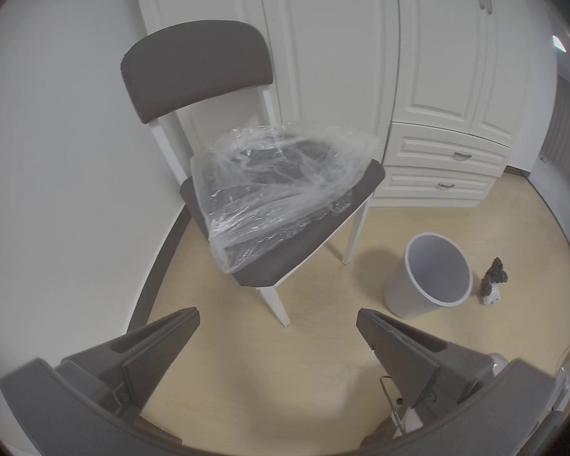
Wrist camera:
Depth to the point at column 231, row 242, please. (Unit: inches) -> 7.0
Which of the point at column 267, row 68 and the point at column 375, row 273 is at the greater distance from the camera? -> point at column 375, row 273
Relative to the camera, is the point at column 235, row 229 nearer than the point at column 177, row 98? -> yes
For this image, determine the depth of the point at column 193, row 116. (Unit: inches) -> 21.1
58 inches — is the point at column 363, row 286 closer than that to the camera? -> yes
